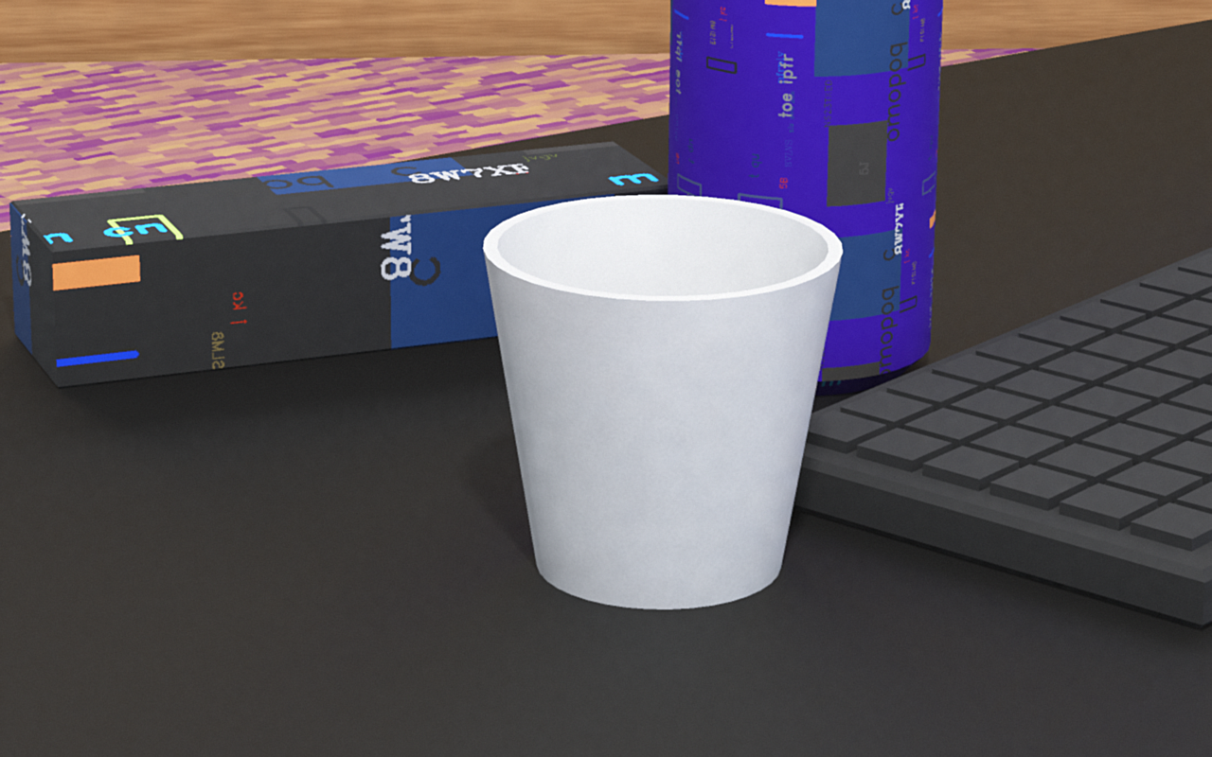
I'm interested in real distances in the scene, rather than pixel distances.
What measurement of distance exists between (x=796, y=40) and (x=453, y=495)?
144mm

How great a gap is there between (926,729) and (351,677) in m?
0.123

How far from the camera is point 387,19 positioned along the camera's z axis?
3782mm

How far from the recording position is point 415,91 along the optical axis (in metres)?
3.674

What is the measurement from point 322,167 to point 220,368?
2.422 m

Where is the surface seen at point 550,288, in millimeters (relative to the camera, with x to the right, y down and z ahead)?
(-12, -19, 831)

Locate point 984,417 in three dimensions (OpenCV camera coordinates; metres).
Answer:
(0.091, 0.009, 0.933)

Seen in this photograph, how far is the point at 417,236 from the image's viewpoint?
1.020m

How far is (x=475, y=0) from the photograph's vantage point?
378.4cm

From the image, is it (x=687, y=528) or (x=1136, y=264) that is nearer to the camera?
(x=687, y=528)

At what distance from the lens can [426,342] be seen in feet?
3.380

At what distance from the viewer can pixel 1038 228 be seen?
1139mm

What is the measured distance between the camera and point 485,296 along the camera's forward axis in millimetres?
1032

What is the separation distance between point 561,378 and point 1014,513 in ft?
0.372

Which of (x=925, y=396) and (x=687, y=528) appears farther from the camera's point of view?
(x=925, y=396)

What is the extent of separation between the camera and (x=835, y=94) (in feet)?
3.163

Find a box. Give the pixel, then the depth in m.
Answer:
(282, 261), 1.008 m

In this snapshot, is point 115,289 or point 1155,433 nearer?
point 1155,433
